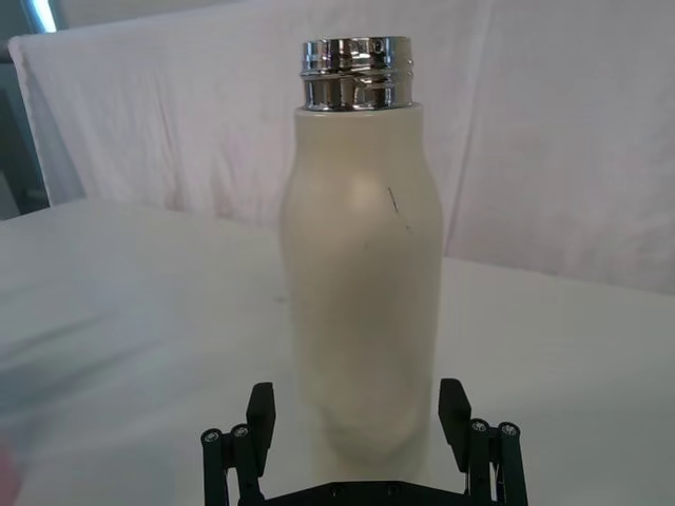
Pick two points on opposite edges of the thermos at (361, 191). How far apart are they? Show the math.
Physical span ≈ 17.4 cm
Edges: (361, 38), (361, 461)
Span in pixels = 461 - 38 = 423 px
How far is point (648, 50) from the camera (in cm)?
36.4
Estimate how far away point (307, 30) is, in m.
0.515
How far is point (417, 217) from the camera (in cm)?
14.8
